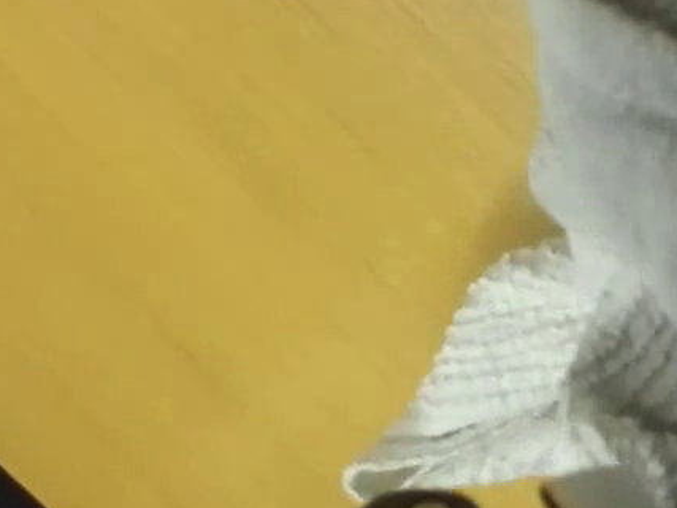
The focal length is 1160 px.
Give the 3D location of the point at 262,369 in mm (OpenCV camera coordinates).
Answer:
(-26, 42, 433)

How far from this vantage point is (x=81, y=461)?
60.8 cm

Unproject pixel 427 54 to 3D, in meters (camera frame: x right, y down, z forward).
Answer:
(0.021, -0.047, 0.279)

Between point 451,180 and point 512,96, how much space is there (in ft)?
0.129

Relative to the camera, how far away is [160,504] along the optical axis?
1.881 feet

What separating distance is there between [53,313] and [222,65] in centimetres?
22.1

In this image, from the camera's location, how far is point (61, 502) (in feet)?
2.214

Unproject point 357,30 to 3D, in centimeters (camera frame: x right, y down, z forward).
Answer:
(0.6, -5.4, 29.2)

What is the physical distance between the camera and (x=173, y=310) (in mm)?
453

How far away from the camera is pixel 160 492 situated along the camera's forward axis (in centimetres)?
56.5

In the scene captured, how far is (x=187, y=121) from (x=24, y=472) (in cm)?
37.1

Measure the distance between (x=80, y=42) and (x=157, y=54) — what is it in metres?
0.039

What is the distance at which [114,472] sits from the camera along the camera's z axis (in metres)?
0.588

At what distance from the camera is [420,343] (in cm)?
35.3

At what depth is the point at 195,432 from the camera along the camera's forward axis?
0.501m

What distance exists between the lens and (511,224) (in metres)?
0.292
